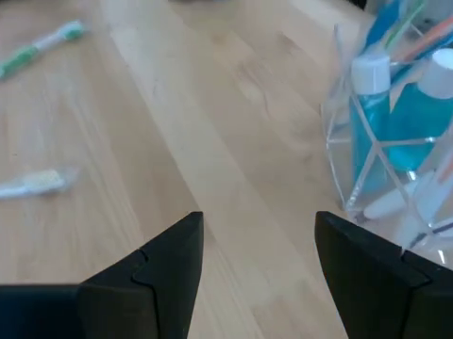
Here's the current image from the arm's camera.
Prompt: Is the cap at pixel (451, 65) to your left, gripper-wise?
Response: nope

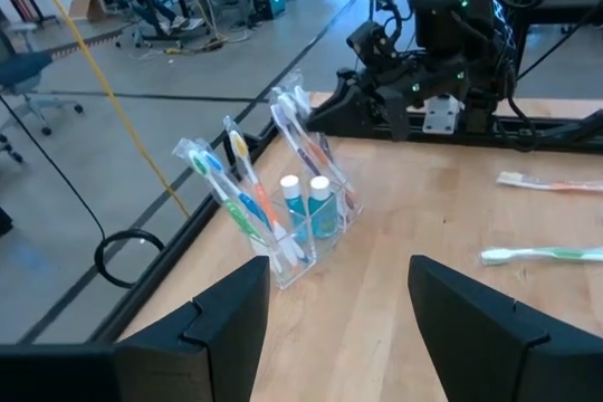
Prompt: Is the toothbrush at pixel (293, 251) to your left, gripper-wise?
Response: yep

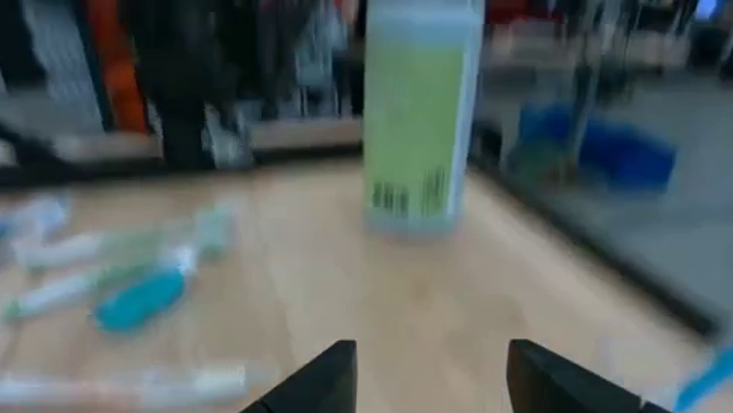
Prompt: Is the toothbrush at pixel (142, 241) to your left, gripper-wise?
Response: yep

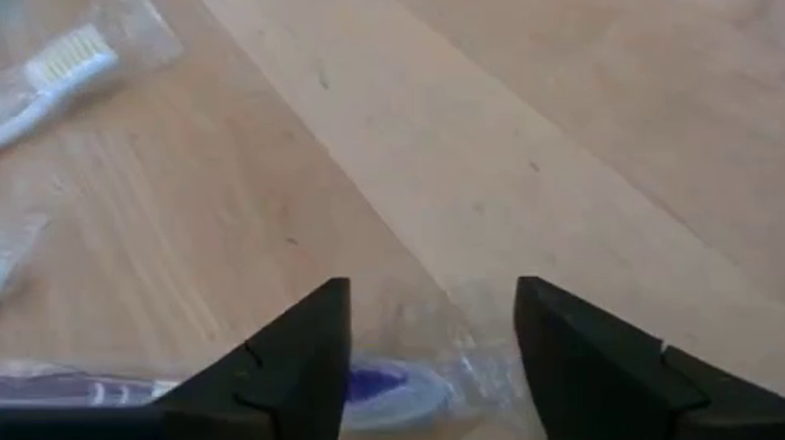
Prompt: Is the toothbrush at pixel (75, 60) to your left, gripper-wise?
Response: yep

